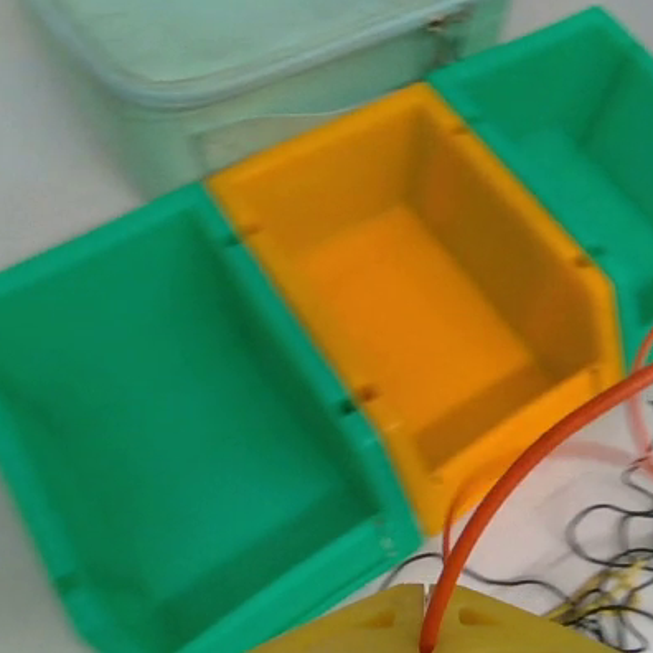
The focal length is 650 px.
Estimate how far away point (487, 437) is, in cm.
28.4
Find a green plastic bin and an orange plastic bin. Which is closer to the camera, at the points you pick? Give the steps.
Green plastic bin: at (206, 490), depth ≈ 30.3 cm
Orange plastic bin: at (462, 317), depth ≈ 35.3 cm
Depths: 30.3 < 35.3
Closer: green plastic bin
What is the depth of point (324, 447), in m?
0.309
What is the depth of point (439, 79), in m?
0.318
